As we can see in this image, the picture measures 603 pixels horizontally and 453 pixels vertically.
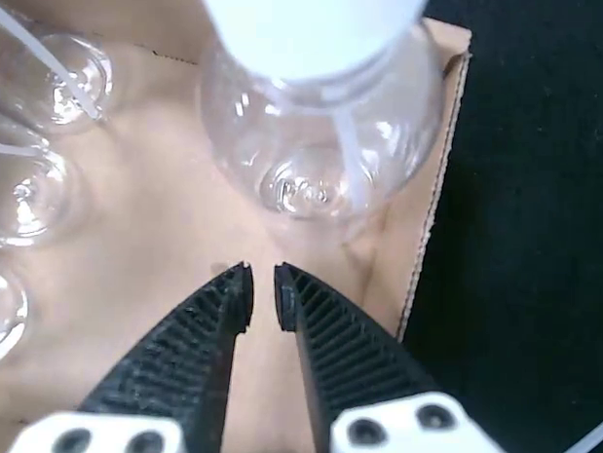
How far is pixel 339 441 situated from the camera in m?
0.07

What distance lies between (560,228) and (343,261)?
7.5cm

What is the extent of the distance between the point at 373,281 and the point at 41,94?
141 millimetres

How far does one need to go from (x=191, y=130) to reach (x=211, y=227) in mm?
38

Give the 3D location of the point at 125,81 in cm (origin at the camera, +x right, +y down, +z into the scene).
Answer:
(-6.7, -5.5, 16.8)

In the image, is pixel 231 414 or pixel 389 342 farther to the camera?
pixel 231 414

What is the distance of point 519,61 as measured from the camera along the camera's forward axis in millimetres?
162

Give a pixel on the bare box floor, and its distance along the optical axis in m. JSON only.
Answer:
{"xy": [186, 245], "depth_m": 0.160}

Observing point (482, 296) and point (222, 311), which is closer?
point (222, 311)

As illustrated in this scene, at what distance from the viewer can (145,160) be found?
16.4 centimetres

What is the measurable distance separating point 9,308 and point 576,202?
7.96 inches

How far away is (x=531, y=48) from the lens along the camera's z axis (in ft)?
0.53

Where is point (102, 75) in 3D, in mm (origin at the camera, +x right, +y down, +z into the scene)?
(-76, -58, 168)

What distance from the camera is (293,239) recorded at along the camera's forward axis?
0.16 meters

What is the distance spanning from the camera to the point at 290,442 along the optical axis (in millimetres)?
150

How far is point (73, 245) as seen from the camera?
160mm

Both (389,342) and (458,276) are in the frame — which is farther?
(458,276)

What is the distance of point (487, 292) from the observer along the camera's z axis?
15.3cm
